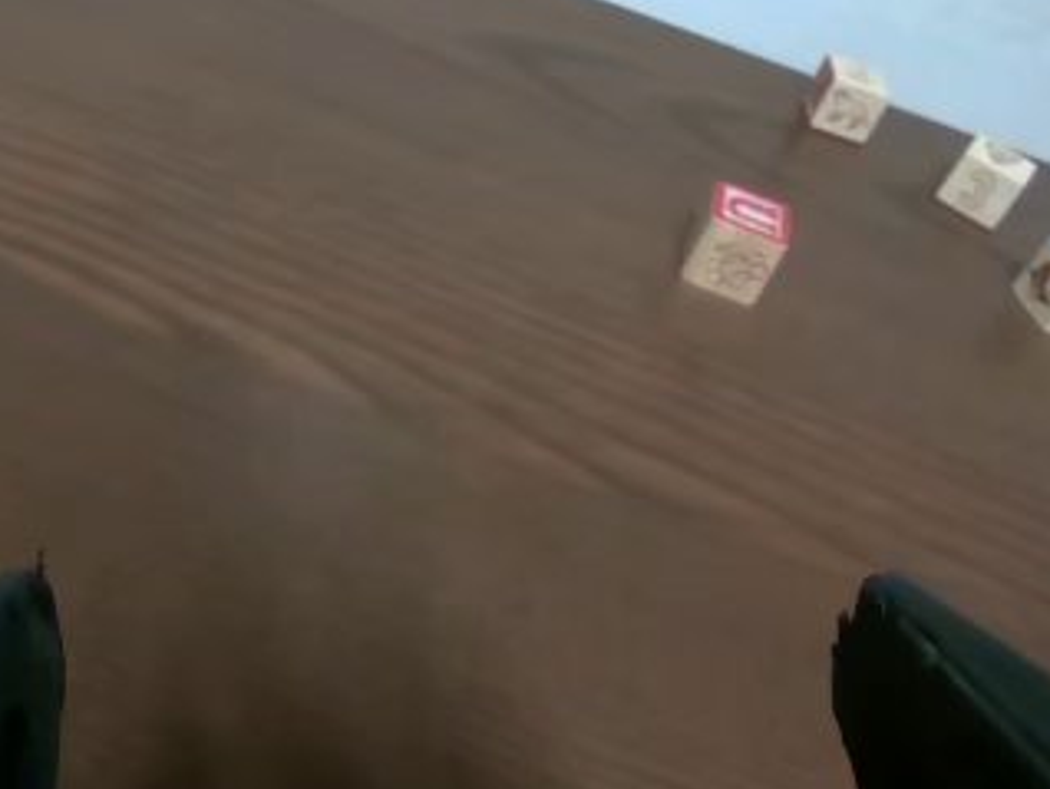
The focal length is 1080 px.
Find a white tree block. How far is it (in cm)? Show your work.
Position in the image: (992, 176)
Edge pixels: (964, 217), (1009, 147)
Apparent span = √((1009 − 964)² + (217 − 147)²) = 83 px
Actual span ≈ 3.8 cm
Depth = focal length × actual span ÷ apparent span = 1080 × 3.8 ÷ 83 = 49.4 cm
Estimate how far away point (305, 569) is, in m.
0.260
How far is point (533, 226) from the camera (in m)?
0.399
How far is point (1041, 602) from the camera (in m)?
0.324
